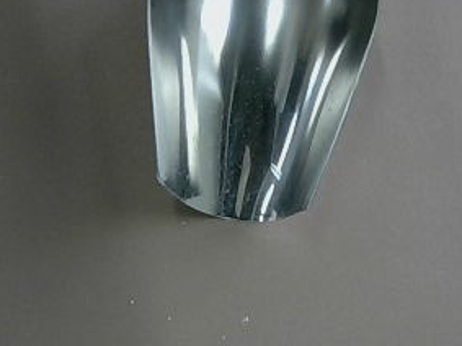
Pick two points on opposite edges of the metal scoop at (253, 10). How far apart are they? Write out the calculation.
Physical size ≈ 9.6 cm
Edge pixels: (147, 10), (376, 10)
Apparent size = 376 - 147 = 229 px
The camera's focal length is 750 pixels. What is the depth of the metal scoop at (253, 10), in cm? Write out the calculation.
Depth = focal length × physical size / apparent size = 750 × 9.6 / 229 = 31.4 cm
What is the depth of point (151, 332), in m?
0.351
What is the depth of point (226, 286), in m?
0.353
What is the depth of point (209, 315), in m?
0.352
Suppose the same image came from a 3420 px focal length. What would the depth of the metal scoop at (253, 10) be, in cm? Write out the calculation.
Depth = focal length × physical size / apparent size = 3420 × 9.6 / 229 = 143.4 cm
